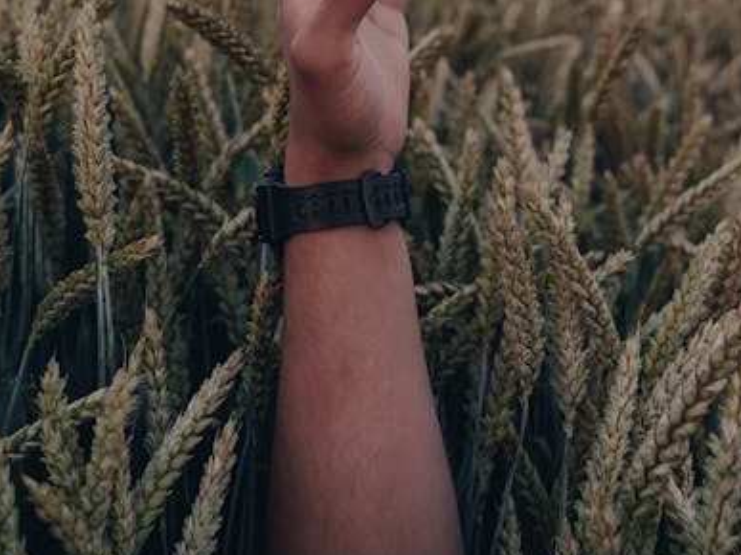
(1) Estimate the distance between the camera and the black watch @ (328, 203). Measure in mm. Digits only.
Solution: 762
